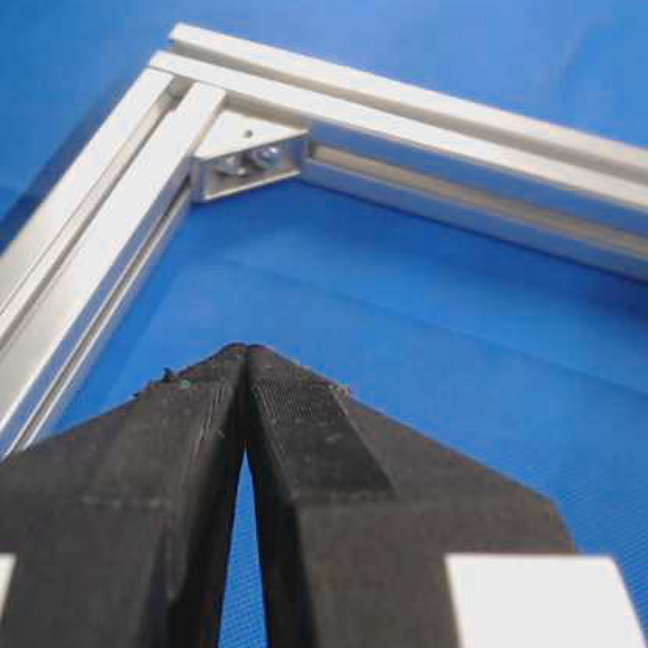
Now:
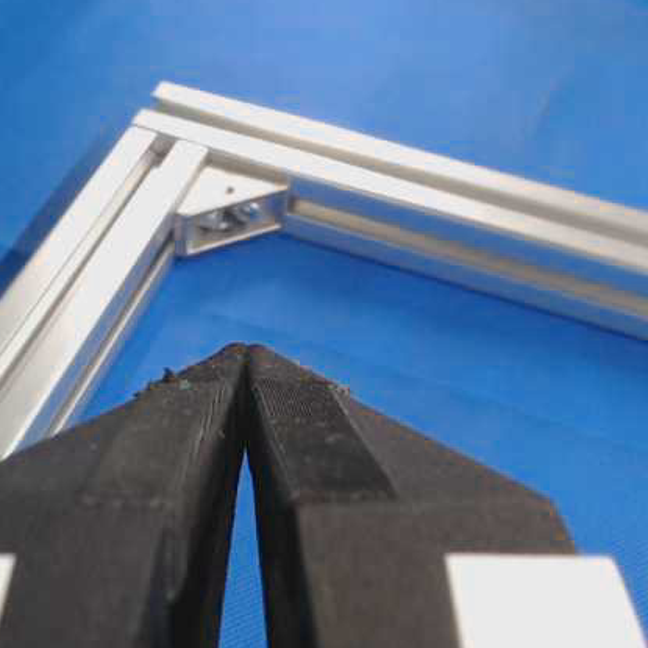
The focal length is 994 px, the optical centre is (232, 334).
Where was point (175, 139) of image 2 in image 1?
[192, 82]
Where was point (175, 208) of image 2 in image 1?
[192, 152]
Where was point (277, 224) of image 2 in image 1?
[296, 169]
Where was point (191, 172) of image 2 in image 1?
[208, 115]
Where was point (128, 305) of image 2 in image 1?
[143, 252]
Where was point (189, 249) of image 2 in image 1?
[206, 194]
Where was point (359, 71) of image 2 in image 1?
[384, 13]
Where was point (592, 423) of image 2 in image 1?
[622, 378]
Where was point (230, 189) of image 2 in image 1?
[248, 133]
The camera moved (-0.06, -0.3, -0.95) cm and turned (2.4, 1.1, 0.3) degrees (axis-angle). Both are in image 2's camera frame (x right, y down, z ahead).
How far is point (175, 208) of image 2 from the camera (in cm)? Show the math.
Same point in image 1: (192, 152)
Lens distortion: small
Corrected for the turn = (192, 152) rotated by (-2.4, -1.1, -0.3) degrees = (172, 195)
Disparity in y = 195 - 208 = -13 px
Pixels from centre = 195 - 334 = -139 px
Depth = (focal length × move down - pixels from centre × move ahead) / disparity = (994 × (-0.3) - (-139) × (-0.95)) / (-13) = (-298.2 - 132.05) / (-13) = -430.25 / (-13) = 33.1 cm
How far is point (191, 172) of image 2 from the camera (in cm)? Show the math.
Same point in image 1: (208, 115)
Lens distortion: small
Corrected for the turn = (208, 115) rotated by (-2.4, -1.1, -0.3) degrees = (188, 158)
Disparity in y = 158 - 172 = -14 px
Pixels from centre = 158 - 334 = -176 px
Depth = (focal length × move down - pixels from centre × move ahead) / disparity = (994 × (-0.3) - (-176) × (-0.95)) / (-14) = (-298.2 - 167.2) / (-14) = -465.4 / (-14) = 33.2 cm
